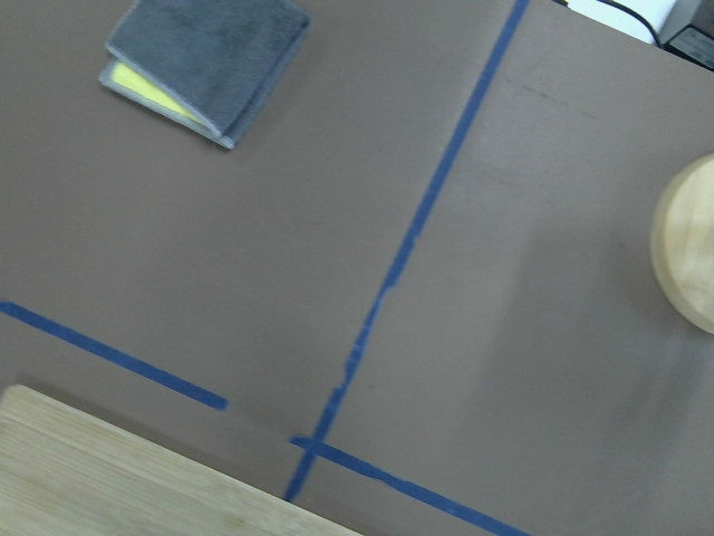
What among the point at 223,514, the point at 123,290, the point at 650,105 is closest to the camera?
the point at 223,514

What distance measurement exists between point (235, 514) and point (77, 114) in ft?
1.064

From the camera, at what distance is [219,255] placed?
395 millimetres

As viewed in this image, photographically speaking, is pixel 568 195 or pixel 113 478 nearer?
pixel 113 478

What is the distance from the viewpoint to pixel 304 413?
38.5 centimetres

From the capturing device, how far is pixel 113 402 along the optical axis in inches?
15.02

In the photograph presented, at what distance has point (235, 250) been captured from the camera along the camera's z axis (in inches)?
15.60

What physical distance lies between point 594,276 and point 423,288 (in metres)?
0.135

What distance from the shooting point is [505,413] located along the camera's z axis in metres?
0.391

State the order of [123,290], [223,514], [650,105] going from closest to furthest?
[223,514] < [123,290] < [650,105]

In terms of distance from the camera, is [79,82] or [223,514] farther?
[79,82]

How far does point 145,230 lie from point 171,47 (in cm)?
14.2

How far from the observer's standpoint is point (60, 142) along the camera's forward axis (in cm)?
40.0

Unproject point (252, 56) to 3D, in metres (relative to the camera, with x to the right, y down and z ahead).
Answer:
(-0.081, -0.161, 0.397)

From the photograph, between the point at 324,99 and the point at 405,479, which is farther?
the point at 324,99

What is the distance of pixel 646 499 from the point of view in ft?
1.275

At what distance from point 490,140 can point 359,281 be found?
0.154 meters

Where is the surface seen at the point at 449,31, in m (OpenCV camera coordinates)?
(0.074, -0.191, 0.420)

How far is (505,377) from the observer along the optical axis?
1.292ft

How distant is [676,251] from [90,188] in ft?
1.488

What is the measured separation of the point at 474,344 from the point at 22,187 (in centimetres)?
36.7

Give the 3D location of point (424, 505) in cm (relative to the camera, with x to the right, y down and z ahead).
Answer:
(4.9, 17.7, 38.2)

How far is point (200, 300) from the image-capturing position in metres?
0.392
